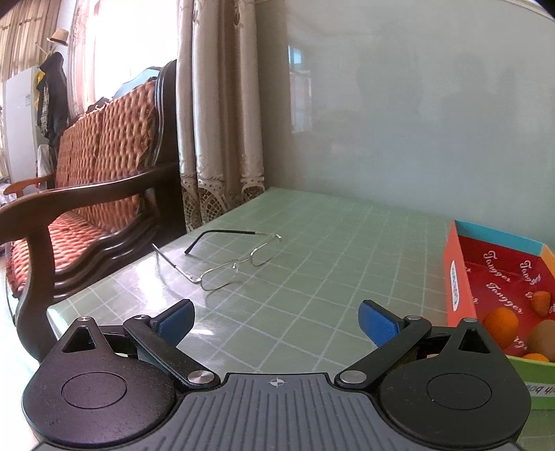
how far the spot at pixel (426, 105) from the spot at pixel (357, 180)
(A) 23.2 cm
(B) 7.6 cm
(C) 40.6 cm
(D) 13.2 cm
A
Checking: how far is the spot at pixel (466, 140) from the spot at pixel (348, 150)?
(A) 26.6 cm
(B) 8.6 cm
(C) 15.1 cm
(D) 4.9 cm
A
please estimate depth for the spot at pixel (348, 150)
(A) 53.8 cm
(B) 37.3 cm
A
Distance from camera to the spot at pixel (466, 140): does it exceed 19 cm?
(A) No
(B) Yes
B
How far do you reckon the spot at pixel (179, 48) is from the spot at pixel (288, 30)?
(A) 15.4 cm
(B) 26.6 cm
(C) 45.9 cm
B
